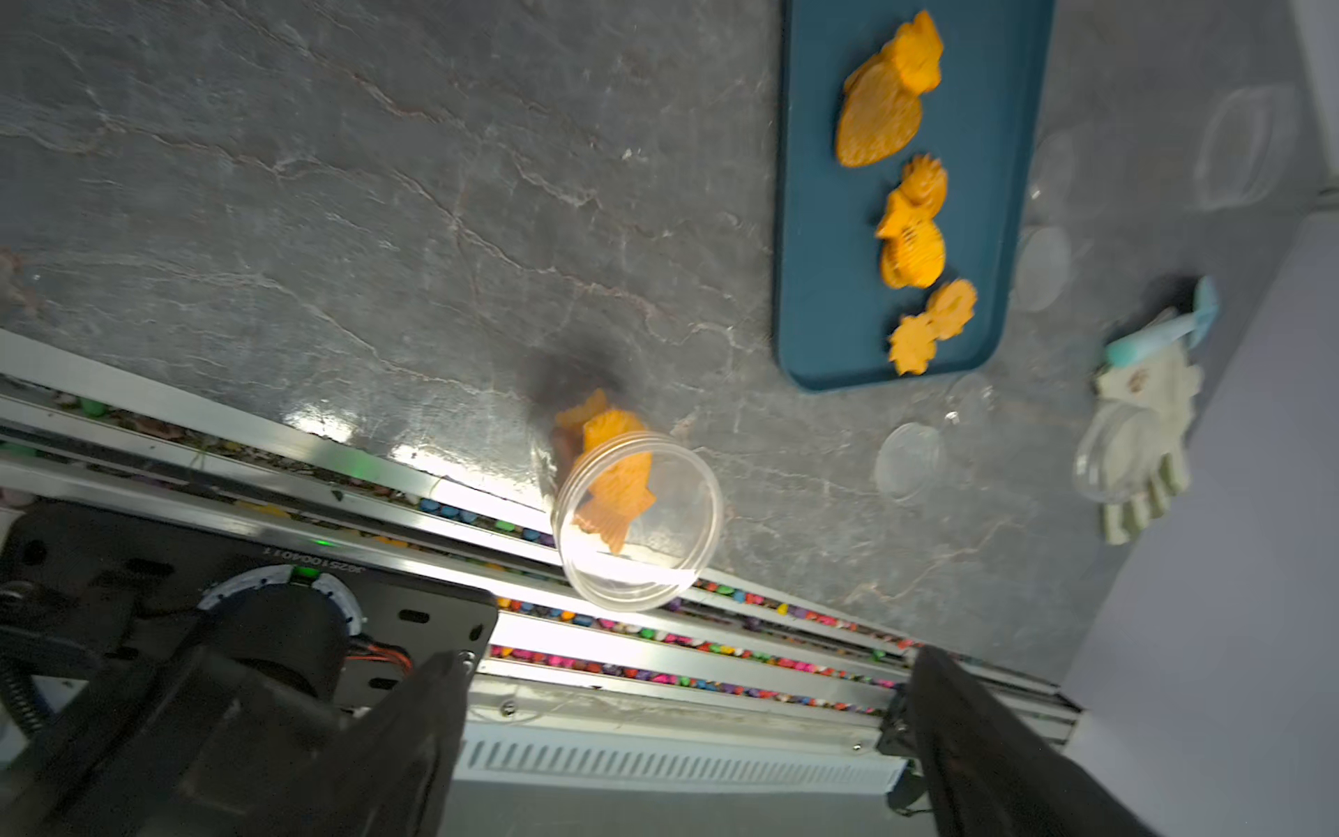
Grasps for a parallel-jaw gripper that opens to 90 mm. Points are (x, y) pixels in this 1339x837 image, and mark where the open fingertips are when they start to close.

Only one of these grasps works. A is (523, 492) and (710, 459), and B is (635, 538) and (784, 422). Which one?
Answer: A

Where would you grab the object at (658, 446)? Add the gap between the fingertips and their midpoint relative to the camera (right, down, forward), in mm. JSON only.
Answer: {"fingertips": [[540, 564], [701, 437]], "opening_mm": 88, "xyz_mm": [-23, 36, 210]}

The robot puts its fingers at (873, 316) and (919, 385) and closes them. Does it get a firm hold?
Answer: Yes

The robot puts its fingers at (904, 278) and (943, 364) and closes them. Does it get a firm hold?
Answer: No

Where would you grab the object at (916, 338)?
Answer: [[910, 294], [942, 348]]

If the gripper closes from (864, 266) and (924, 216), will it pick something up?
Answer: Yes

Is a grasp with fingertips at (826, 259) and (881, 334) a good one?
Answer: No

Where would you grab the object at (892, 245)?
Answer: [[888, 171], [908, 299]]

